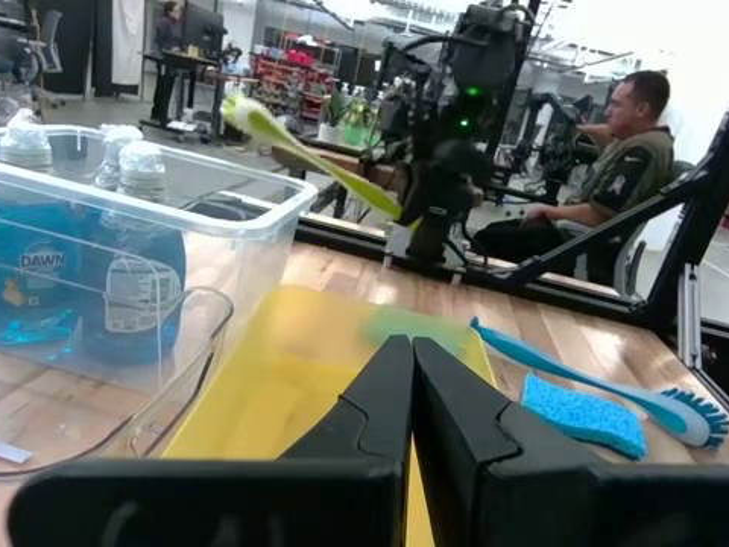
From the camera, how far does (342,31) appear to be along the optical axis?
4.103m

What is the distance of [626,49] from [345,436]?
180.98 inches

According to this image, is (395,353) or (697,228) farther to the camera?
(697,228)

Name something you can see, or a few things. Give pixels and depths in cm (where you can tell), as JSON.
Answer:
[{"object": "clear bin", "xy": [249, 215]}, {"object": "bottle", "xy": [25, 274], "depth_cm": 35.5}]

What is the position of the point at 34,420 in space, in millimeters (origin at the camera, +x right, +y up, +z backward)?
(-222, -98, -329)

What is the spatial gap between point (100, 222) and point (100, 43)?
4848 mm

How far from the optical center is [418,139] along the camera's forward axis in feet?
1.928

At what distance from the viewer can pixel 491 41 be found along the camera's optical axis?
0.504 m

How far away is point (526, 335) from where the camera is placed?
2.198ft

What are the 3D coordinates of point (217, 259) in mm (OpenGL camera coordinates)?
(-101, 10, -341)

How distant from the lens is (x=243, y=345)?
35.4 cm

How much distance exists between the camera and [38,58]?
355.6 centimetres

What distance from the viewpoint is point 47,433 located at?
32.1cm

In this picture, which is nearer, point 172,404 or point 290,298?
point 172,404

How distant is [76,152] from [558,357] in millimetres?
589

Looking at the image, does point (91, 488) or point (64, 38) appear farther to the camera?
point (64, 38)

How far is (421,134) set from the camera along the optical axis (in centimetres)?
58.5

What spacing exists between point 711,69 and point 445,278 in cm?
392.6
